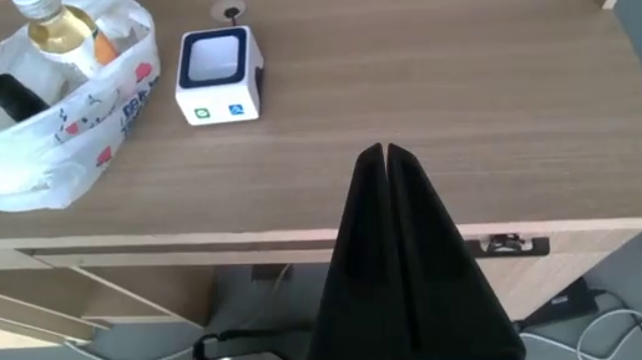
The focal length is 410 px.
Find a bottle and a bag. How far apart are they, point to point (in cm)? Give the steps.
Bottle: at (66, 36), depth ≈ 44.9 cm
Bag: at (30, 162), depth ≈ 43.7 cm
Gap in the image plane ≈ 14.4 cm
Depth gap = 44.9 - 43.7 = 1.2 cm
Straight-line distance = √(gap in the image plane² + depth gap²) = √(14.4² + 1.2²) = 14.4 cm
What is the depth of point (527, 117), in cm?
51.1
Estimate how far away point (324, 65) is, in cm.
58.1
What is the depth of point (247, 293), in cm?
113.1
